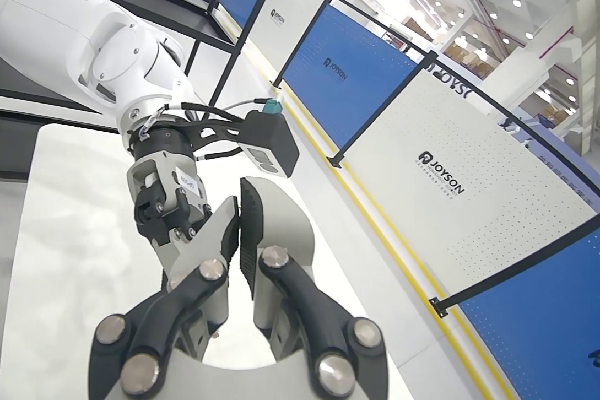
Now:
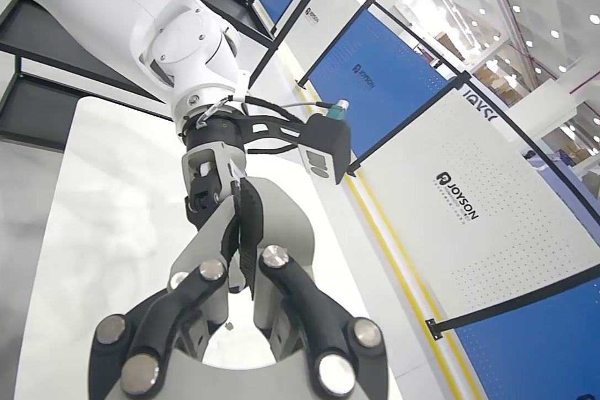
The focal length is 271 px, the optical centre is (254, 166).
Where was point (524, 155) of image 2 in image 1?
[501, 124]
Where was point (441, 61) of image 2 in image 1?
[409, 46]
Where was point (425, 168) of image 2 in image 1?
[407, 150]
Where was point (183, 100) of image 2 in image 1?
[126, 114]
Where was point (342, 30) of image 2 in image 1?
[309, 27]
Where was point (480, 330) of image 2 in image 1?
[484, 301]
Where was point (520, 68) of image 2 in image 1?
[488, 41]
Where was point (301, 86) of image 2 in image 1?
[276, 86]
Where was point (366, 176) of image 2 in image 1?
[351, 166]
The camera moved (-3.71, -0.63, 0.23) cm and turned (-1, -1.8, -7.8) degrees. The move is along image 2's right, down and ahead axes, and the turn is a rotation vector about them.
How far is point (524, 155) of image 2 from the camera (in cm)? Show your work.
In image 1: (501, 124)
Lens distortion: too large to triangulate
Estimated depth ~ 126.3 cm
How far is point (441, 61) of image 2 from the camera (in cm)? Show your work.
In image 1: (409, 46)
Lens distortion: small
Corrected for the turn = (409, 46) rotated by (1, 1.8, 7.8) degrees = (437, 61)
Shift in x = 437 - 441 = -4 px, too small to triangulate
Estimated depth ~ 152.6 cm
